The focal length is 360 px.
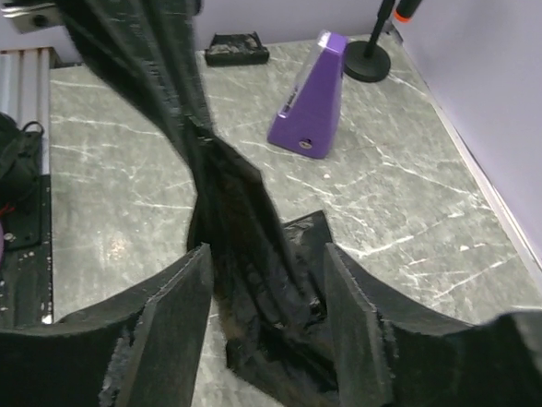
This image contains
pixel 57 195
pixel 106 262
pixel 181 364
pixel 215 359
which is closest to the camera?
pixel 181 364

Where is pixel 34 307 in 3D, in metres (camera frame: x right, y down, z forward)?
(-0.311, 0.137, 0.479)

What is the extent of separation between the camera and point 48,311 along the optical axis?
18.85 inches

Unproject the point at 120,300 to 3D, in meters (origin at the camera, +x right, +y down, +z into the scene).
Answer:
(-0.037, 0.024, 0.089)

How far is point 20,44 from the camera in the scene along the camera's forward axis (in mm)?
673

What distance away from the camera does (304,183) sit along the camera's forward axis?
1.996 ft

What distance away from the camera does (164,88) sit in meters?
0.123

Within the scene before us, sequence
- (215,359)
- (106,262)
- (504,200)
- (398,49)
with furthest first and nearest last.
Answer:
1. (398,49)
2. (504,200)
3. (106,262)
4. (215,359)

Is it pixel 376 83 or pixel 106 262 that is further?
pixel 376 83

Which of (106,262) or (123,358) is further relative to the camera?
(106,262)

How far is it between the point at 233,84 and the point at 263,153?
166 millimetres

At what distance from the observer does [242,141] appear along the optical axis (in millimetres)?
635

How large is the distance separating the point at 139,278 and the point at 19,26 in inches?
16.27

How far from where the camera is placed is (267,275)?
0.507 ft

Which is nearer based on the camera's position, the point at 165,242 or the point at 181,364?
the point at 181,364

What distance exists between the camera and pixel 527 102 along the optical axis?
0.564 metres

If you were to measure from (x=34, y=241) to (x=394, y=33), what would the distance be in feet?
2.685

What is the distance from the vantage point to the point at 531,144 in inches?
22.57

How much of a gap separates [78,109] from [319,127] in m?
0.417

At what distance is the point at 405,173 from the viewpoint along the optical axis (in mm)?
638

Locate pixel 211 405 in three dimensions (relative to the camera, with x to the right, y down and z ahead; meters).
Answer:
(-0.074, 0.251, 0.447)

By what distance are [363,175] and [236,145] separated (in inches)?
8.93

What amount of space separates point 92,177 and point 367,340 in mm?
592
